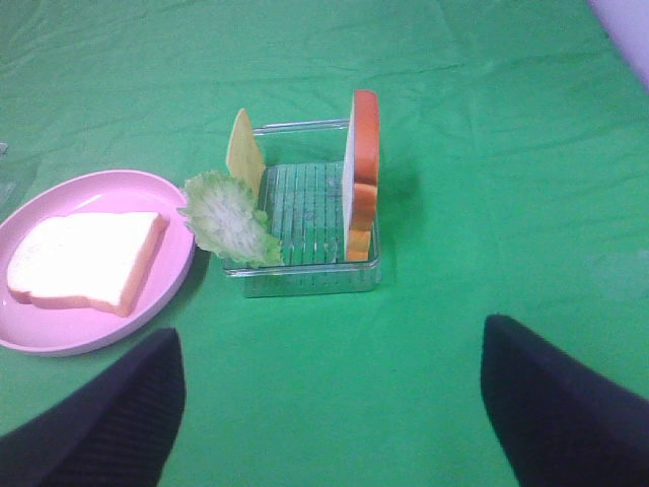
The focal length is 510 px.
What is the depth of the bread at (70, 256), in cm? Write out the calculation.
Physical span ≈ 13.5 cm
Endpoints: (15, 251), (150, 265)
Span in pixels = √((150 - 15)² + (265 - 251)²) = 136 px
Depth = focal length × physical span / span in pixels = 510 × 13.5 / 136 = 50.6 cm
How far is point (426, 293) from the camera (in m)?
0.432
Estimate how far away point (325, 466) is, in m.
0.352
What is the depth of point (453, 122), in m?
0.575
